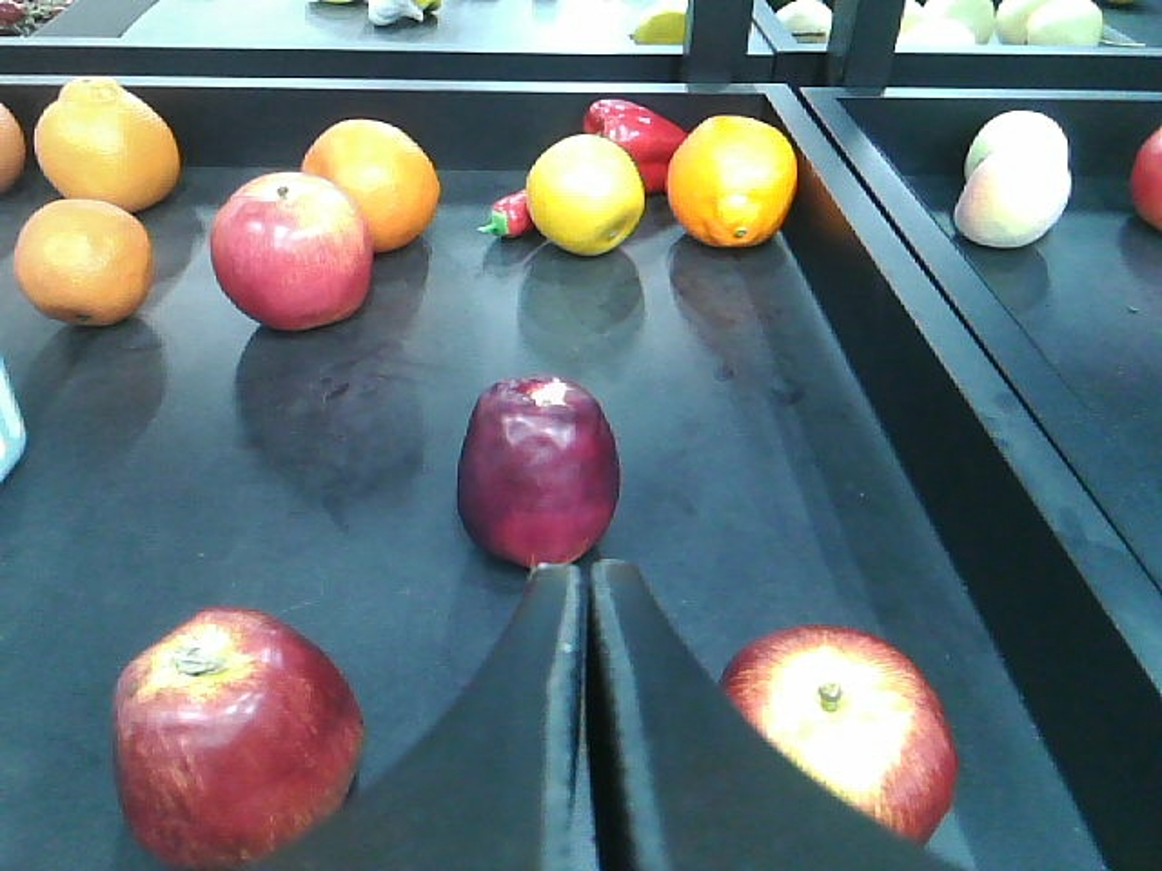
Tell me the width of the lemon in the real world.
[A] 84 mm
[B] 53 mm
-> [A] 84 mm
Based on this photo, what's the distance between the red apple seen at column 236, row 735 and the red-and-yellow apple seen at column 841, row 728?
[A] 96 mm
[B] 182 mm
-> [B] 182 mm
Along the viewing direction, how far away is the red pepper?
[A] 724 mm
[B] 400 mm
-> [A] 724 mm
Quick one: the red apple seen at column 236, row 735 or the maroon apple seen at column 538, row 469, which is farther out from the camera?
[A] the red apple
[B] the maroon apple
-> [B] the maroon apple
Find the distance between the pink-red apple seen at column 291, row 251 and the lemon.
[A] 942 mm
[B] 205 mm
[C] 439 mm
[D] 96 mm
-> [B] 205 mm
